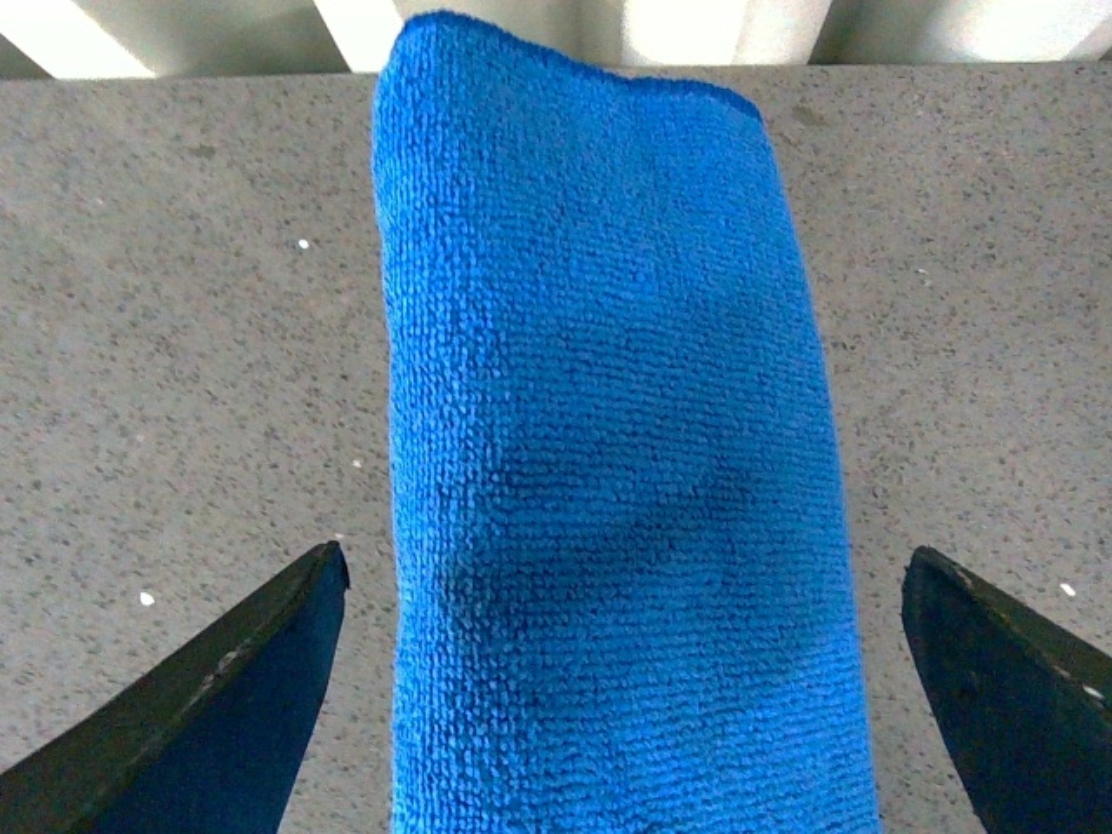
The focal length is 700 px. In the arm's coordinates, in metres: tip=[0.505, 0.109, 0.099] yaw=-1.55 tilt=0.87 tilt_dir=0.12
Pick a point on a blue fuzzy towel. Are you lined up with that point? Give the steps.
Blue fuzzy towel: pixel (600, 452)
Spot straight below the gripper: (616, 591)
Gap right in the image ≈ -0.003 m
Gap up in the image ≈ 0.025 m
Image right, in the arm's axes = (cos(yaw), sin(yaw)) = (cos(-1.55), sin(-1.55)) = (0.021, -1.000)
Image up, in the arm's axes = (-sin(yaw), cos(yaw)) = (1.000, 0.021)
Move = gap right × image right + gap up × image up = -0.003 × (0.021, -1.000) + 0.025 × (1.000, 0.021) = (0.025, 0.004) m
New position = tip + move = (0.505, 0.109) + (0.025, 0.004) = (0.530, 0.113) m
Distance to move = √(0.025² + 0.004²) = 0.025 m
Lined up (within 0.02 m)? 0.025 ≥ 0.02, so no
